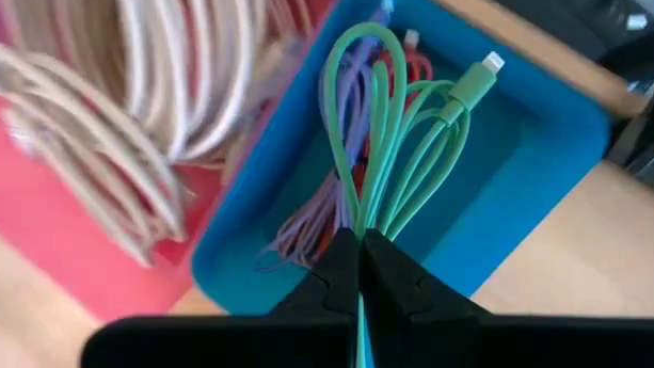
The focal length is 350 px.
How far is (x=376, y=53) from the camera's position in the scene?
0.168 m

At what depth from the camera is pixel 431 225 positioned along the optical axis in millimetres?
222

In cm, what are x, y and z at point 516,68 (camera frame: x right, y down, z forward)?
(8.0, -4.8, 14.4)

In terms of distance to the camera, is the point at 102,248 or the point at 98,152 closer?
the point at 98,152

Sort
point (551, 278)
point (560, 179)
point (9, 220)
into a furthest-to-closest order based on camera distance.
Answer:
1. point (9, 220)
2. point (551, 278)
3. point (560, 179)

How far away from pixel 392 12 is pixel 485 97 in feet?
0.258

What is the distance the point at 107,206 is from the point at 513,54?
0.214 meters

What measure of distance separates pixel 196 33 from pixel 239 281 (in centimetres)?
14.3

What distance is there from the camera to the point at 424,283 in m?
0.070

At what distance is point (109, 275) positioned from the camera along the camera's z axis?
0.823 ft

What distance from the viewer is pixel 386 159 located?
11.8cm

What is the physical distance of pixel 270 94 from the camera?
0.177 metres

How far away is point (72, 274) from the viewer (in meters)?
0.235

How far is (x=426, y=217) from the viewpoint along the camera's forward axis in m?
0.222

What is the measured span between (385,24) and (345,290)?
13.9cm

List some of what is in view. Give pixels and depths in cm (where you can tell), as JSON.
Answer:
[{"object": "green cable", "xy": [387, 155]}, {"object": "blue plastic bin", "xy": [498, 177], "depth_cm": 20.4}]

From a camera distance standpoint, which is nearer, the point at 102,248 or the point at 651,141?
the point at 651,141

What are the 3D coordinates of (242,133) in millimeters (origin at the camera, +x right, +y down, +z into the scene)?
(-50, -30, 204)
